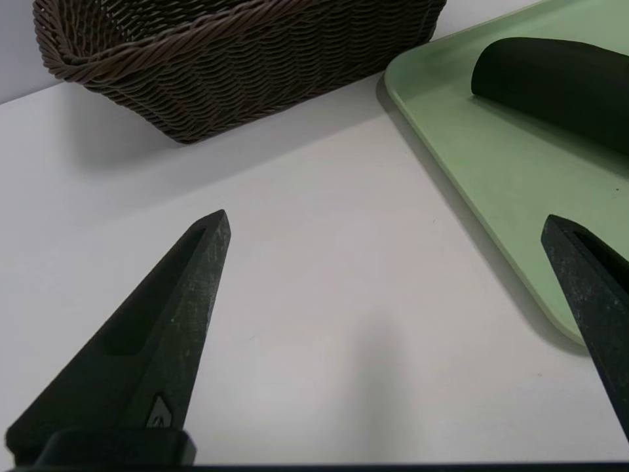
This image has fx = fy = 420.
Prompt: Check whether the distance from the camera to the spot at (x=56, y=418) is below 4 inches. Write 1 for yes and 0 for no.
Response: 1

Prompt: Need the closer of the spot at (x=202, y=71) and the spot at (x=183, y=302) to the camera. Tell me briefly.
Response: The spot at (x=183, y=302) is the nearer one.

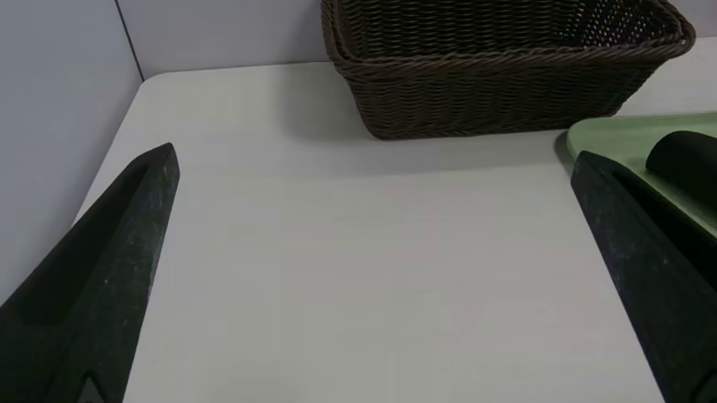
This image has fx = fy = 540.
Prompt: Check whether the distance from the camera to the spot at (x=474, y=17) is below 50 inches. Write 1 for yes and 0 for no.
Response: 1

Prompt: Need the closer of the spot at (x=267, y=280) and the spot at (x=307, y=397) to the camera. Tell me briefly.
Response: The spot at (x=307, y=397) is the nearer one.

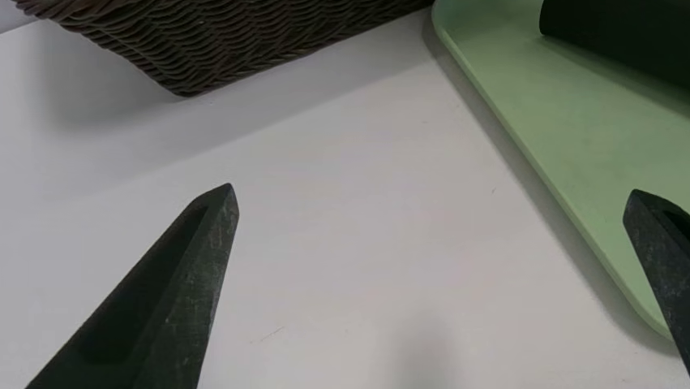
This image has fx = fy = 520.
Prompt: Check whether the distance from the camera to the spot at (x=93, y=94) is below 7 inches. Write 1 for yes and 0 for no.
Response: 0

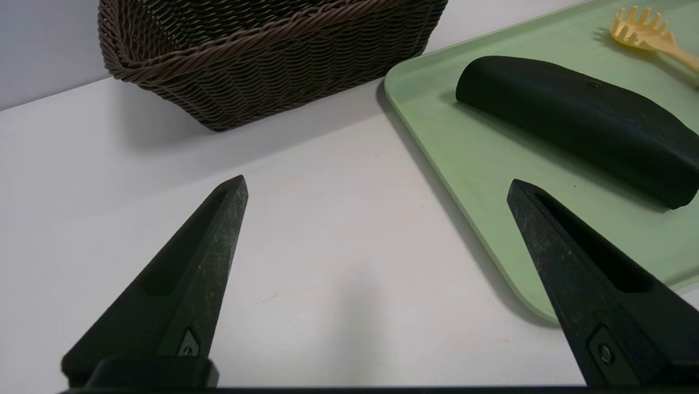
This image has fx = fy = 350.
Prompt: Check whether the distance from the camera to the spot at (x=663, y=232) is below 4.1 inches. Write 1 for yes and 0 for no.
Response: 0

